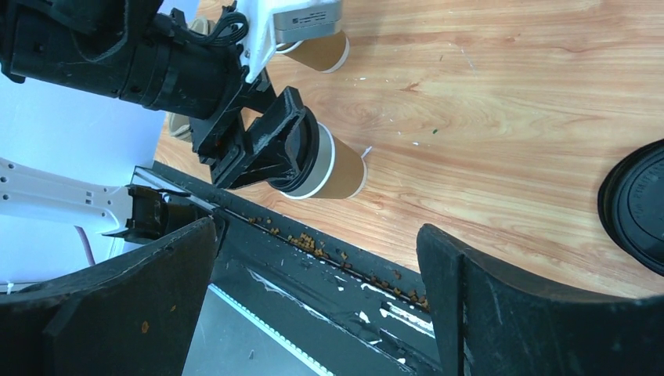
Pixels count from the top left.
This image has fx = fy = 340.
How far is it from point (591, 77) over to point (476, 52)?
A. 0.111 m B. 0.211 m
A
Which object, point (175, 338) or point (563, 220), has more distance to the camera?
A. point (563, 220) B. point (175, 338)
A
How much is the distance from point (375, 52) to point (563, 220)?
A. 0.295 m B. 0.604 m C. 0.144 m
A
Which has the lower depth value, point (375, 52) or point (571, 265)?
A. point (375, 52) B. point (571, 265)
B
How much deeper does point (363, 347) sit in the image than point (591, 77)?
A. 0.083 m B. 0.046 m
A
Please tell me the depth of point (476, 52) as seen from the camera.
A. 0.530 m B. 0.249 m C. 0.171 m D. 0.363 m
D
